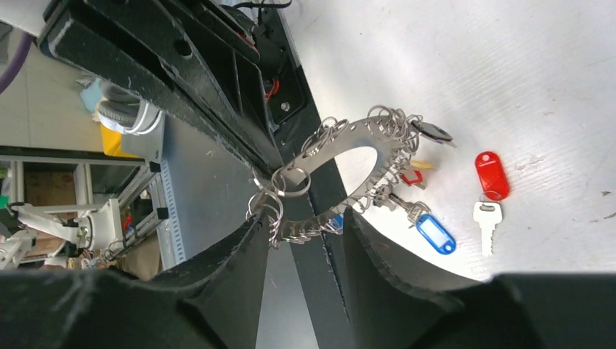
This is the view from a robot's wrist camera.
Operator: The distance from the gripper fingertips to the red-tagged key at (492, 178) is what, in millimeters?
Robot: ~235 millimeters
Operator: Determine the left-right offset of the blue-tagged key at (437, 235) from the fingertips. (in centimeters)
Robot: 14.0 centimeters to the right
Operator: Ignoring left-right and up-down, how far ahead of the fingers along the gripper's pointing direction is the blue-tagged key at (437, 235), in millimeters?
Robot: ~84 millimeters
